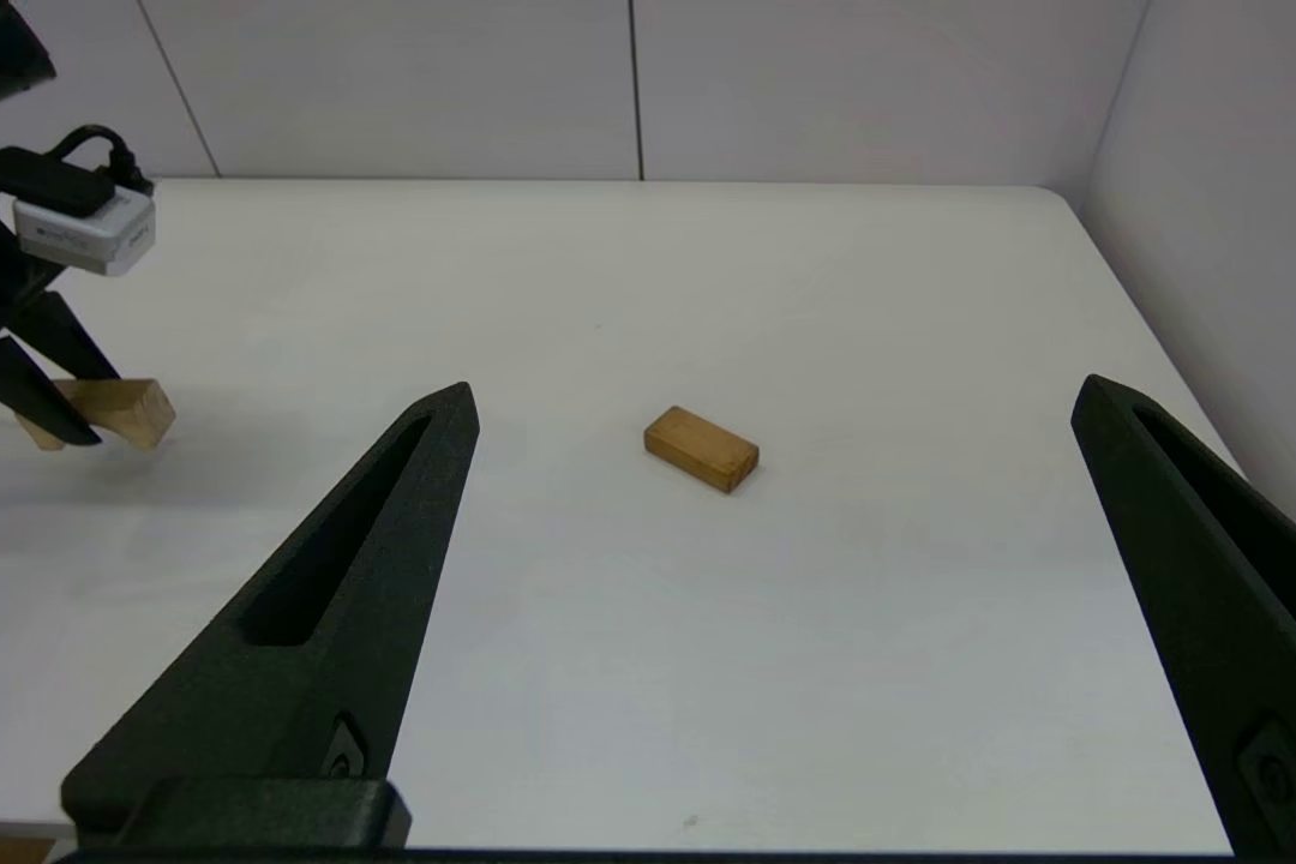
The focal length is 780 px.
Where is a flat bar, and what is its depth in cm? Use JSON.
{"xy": [702, 449], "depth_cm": 39.7}
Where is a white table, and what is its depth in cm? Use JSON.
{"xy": [675, 673], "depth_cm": 31.5}
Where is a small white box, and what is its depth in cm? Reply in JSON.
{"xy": [87, 231], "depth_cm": 30.7}
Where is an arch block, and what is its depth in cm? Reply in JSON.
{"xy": [124, 412], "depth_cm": 37.8}
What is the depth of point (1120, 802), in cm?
27.4
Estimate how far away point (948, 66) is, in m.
0.576
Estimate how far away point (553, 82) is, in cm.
59.4
